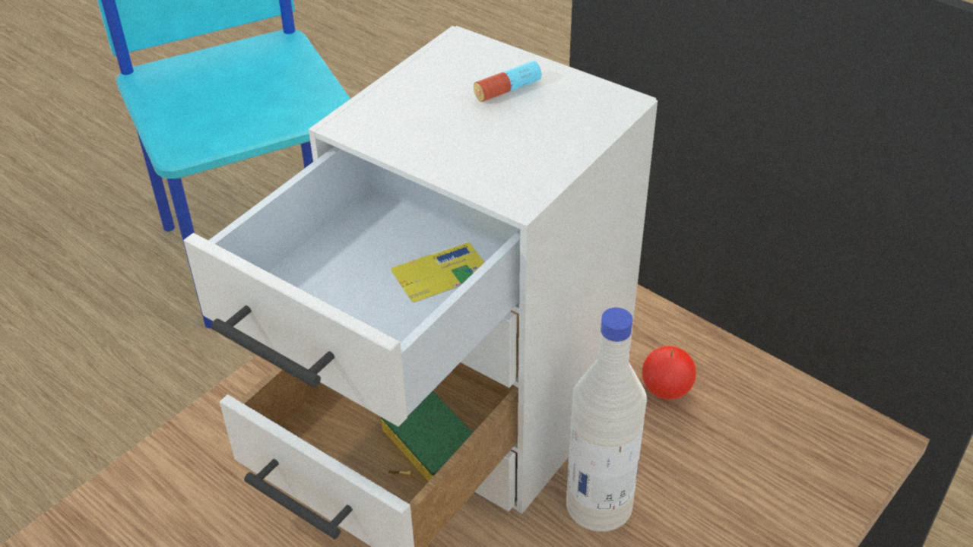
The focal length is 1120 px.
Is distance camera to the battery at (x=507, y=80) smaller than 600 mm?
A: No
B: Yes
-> A
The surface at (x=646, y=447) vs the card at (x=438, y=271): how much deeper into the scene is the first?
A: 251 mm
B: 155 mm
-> A
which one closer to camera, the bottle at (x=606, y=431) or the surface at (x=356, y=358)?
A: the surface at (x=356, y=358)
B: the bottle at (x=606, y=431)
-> A
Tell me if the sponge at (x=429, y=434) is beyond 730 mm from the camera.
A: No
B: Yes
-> B
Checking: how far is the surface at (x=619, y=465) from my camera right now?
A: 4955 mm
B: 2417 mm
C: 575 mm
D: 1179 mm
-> D
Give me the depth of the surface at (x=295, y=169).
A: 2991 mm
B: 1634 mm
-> A
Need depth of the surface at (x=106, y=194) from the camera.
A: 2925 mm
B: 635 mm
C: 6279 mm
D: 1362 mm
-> A
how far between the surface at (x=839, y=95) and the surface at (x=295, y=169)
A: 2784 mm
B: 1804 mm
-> B
